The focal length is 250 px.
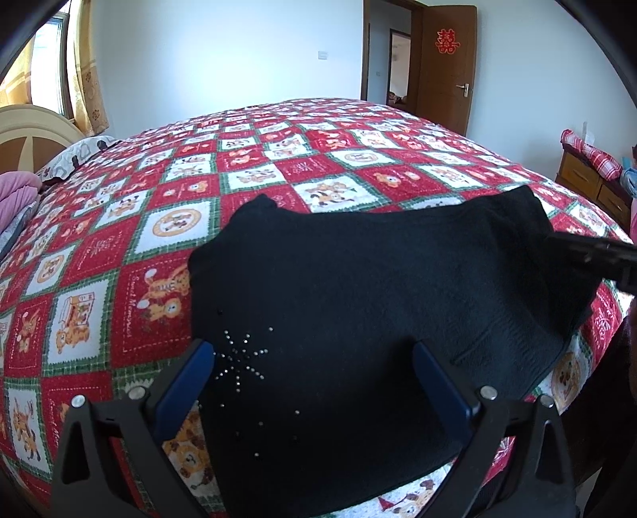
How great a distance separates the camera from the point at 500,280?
0.140 metres

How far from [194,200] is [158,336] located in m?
0.173

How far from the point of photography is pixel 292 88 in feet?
5.874

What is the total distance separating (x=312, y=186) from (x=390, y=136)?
0.370 meters

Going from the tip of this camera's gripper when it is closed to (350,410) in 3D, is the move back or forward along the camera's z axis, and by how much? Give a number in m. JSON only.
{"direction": "back", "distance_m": 0.036}

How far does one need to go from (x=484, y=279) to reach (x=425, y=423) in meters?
0.109

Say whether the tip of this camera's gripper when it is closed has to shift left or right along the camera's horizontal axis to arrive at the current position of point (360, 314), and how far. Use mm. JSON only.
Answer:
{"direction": "right", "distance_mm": 27}

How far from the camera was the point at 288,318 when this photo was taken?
12.5cm

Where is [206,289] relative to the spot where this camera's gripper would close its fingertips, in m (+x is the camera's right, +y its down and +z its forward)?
(-0.064, -0.024, 0.010)

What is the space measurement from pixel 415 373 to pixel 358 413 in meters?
0.034

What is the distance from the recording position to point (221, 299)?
0.135 m

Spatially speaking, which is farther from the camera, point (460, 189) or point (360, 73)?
point (360, 73)

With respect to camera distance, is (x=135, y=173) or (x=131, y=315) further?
(x=135, y=173)

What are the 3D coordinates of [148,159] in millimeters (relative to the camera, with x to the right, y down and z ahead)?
(-385, -266, 438)

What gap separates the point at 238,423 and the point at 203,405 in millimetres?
21

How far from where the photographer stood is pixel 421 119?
812 millimetres

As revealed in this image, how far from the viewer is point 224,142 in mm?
468

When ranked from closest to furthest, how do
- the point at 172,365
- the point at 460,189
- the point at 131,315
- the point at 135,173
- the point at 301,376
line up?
the point at 172,365 < the point at 301,376 < the point at 131,315 < the point at 460,189 < the point at 135,173

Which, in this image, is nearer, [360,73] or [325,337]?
[325,337]

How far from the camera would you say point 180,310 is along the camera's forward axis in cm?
14.1

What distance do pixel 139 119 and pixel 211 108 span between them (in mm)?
682

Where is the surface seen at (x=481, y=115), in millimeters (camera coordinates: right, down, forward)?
(1657, -1518, 1555)

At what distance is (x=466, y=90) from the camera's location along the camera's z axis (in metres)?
1.515

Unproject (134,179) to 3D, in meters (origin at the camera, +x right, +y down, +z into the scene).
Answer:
(-0.328, -0.172, 0.342)

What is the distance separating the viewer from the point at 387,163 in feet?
1.079

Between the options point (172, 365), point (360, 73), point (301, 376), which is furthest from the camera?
point (360, 73)

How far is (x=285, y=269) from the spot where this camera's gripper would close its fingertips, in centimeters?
4.2
